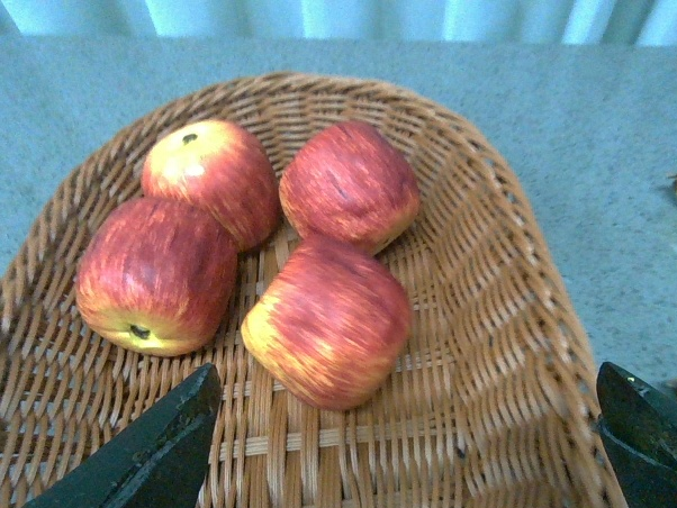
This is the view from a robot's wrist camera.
Can you confirm the jaws are lined up with the apples located at (331, 321) to within 5 centimeters? Answer in JSON.
Answer:
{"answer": true}
How far in front of the end effector tip, along its axis, is the apples located at (331, 321)? In cm, please. Answer in JSON.
Answer:
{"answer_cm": 6.3}
